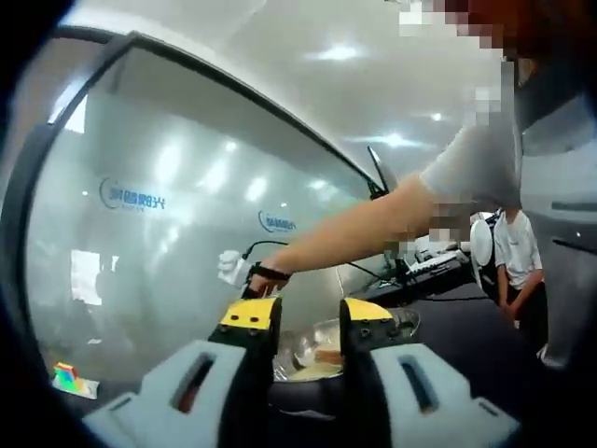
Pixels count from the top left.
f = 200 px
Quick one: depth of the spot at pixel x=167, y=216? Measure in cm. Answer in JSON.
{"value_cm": 51.5}
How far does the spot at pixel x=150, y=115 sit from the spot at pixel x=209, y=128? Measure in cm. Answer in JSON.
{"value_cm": 32.1}
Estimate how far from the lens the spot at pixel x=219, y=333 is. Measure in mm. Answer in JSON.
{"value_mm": 64}
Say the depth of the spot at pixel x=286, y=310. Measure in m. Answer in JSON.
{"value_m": 0.754}
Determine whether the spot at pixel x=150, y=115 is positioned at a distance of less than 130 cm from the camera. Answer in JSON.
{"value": true}
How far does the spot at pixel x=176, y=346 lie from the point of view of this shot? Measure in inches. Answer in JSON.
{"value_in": 14.2}
